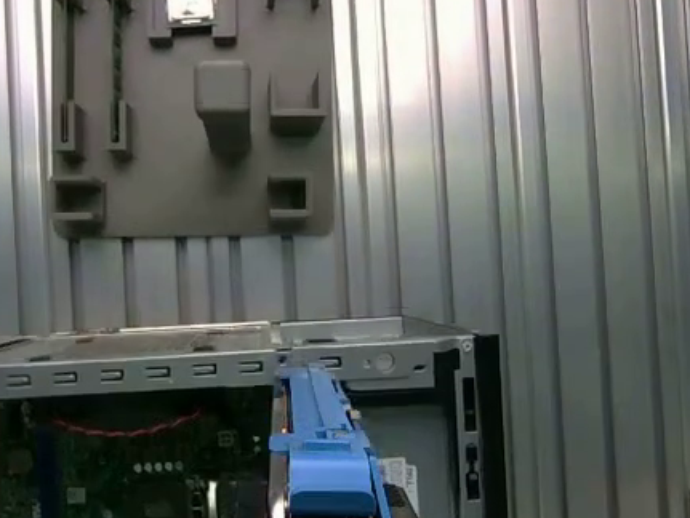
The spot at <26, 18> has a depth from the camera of 45.3 centimetres.
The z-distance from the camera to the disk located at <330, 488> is 12.7 centimetres.
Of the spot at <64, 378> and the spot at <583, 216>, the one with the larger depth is the spot at <583, 216>.
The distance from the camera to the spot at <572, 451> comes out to 50.0 centimetres.
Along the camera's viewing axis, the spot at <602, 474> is 50.3 centimetres out.
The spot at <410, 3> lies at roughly 49.4 centimetres from the camera.
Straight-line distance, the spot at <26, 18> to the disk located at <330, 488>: 46.3 centimetres.
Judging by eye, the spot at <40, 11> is 45.5 centimetres from the camera.
